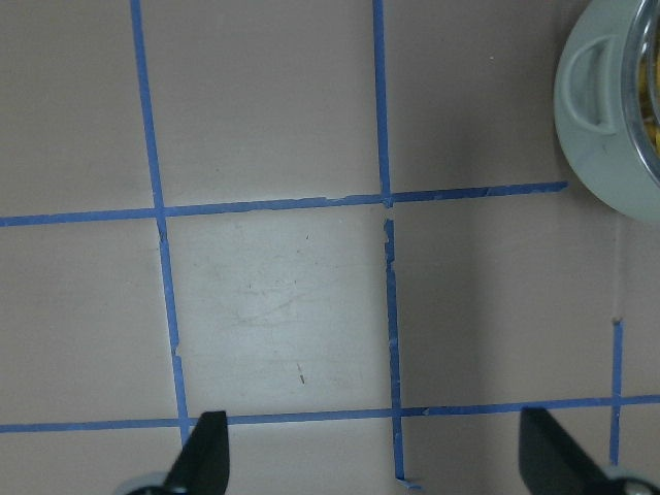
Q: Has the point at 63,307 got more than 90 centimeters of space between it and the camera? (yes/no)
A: No
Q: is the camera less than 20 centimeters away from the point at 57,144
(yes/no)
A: No
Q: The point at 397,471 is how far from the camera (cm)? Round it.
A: ~54 centimeters
